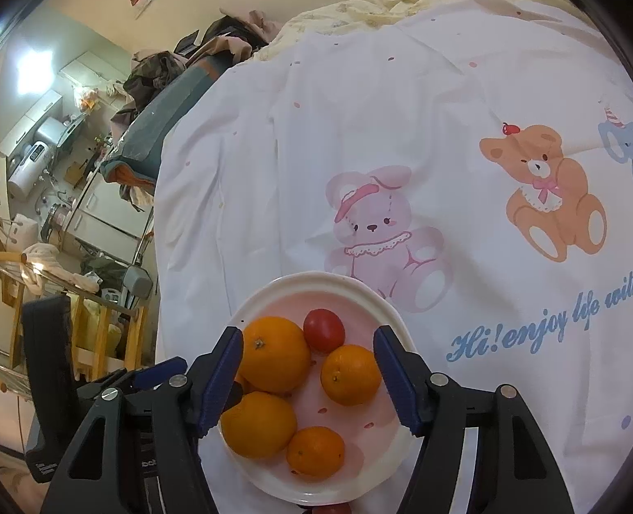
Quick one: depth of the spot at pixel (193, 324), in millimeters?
269mm
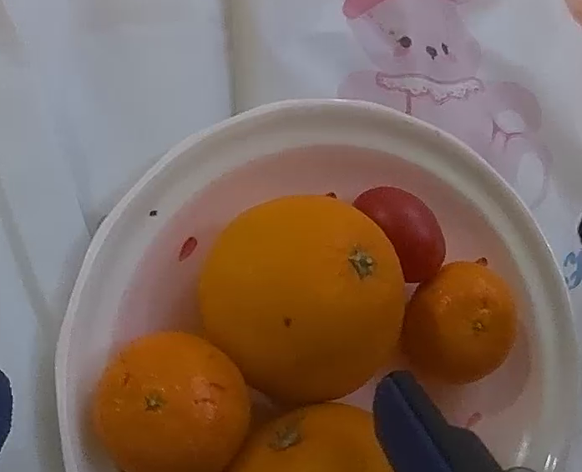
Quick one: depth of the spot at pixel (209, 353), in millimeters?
135mm
